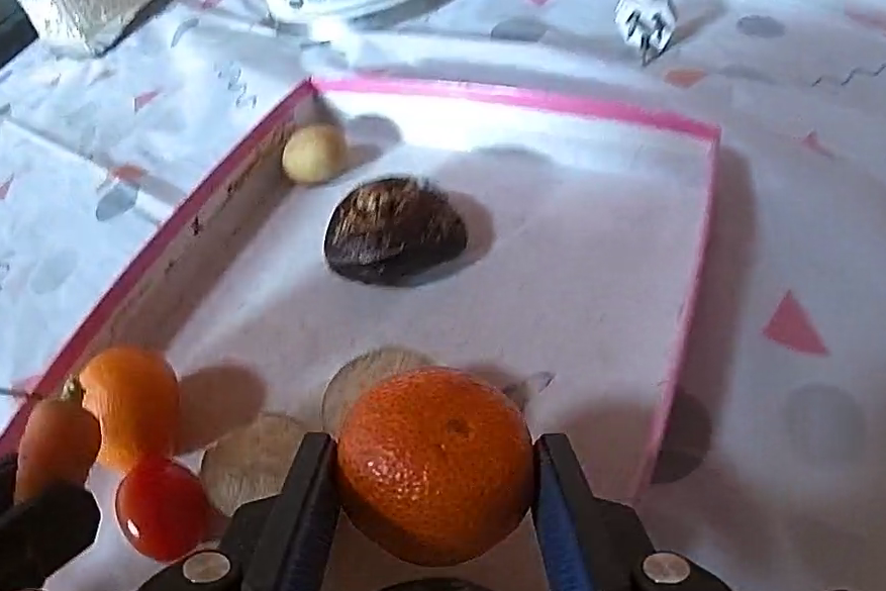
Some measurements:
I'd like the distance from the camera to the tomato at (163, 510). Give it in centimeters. I'd say 15.3 centimeters.
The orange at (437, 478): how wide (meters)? Best guess: 0.035 meters.
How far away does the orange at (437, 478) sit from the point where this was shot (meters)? 0.103 meters from the camera.
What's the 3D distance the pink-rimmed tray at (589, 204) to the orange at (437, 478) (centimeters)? That's roughly 15.1 centimeters.
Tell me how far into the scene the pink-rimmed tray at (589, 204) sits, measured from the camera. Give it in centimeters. The pink-rimmed tray at (589, 204) sits about 22.7 centimeters away.
